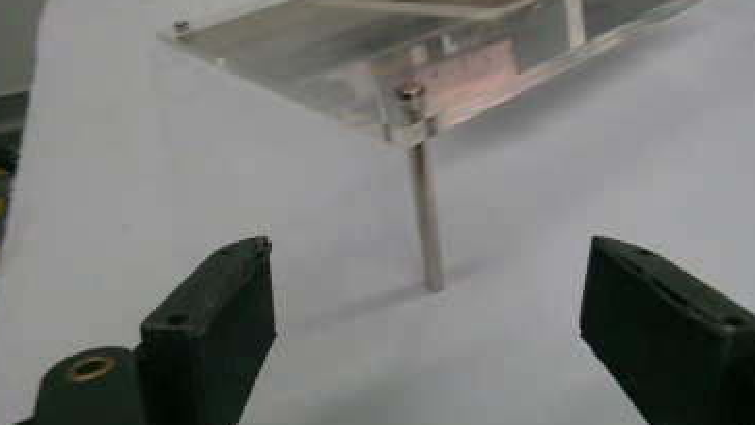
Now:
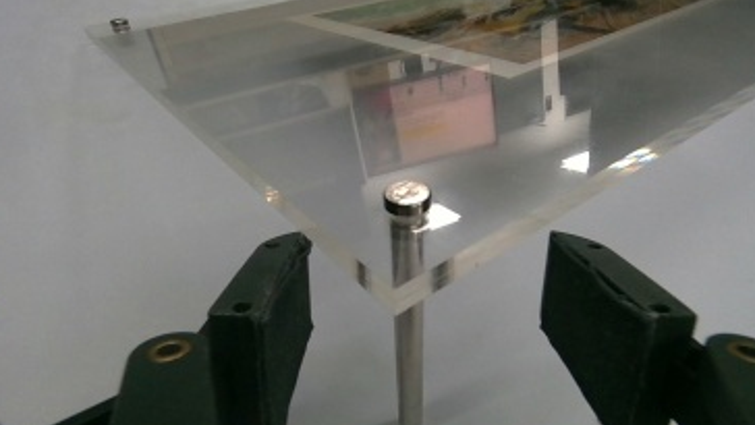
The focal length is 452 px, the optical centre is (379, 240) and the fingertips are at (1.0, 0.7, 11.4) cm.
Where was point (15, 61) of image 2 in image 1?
[106, 64]
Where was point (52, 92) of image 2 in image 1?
[139, 84]
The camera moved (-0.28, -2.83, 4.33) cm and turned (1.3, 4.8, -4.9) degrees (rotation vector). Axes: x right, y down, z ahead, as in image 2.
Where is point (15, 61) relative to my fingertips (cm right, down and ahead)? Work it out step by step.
In image 1: (106, 64)
Lens distortion: small
Without the rotation = (106, 64) rotated by (-1.3, -4.8, 4.9) degrees = (71, 41)
Parallax in x = 71 - 15 = 56 px
Pixels from centre = 71 - 379 = -308 px
Depth = (focal length · move right - pixels from centre · move ahead) / parallax = (452 · (-0.28) - (-308) · 4.33) / 56 = (-126.56 - (-1333.64)) / 56 = 1207.08 / 56 = 21.6 cm
Right of the camera ≈ -17.7 cm
Down from the camera ≈ -8.7 cm
Offset = (right, down, depth) - fingertips = (-17.7, -8.7, 21.6) - (1.0, 0.7, 11.4) = (-18.7, -9.4, 10.2) cm
If I closed now, would that point be between the fingertips? no
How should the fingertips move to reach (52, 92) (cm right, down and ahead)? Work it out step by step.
In image 1: (139, 84)
Lens distortion: small
Without the rotation = (139, 84) rotated by (-1.3, -4.8, 4.9) degrees = (105, 66)
Parallax in x = 105 - 52 = 53 px
Pixels from centre = 105 - 379 = -274 px
Depth = (focal length · move right - pixels from centre · move ahead) / parallax = (452 · (-0.28) - (-274) · 4.33) / 53 = (-126.56 - (-1186.42)) / 53 = 1059.86 / 53 = 20.0 cm
Right of the camera ≈ -14.7 cm
Down from the camera ≈ -6.7 cm
Offset = (right, down, depth) - fingertips = (-14.7, -6.7, 20.0) - (1.0, 0.7, 11.4) = (-15.7, -7.4, 8.6) cm
If I closed now, would that point be between the fingertips? no
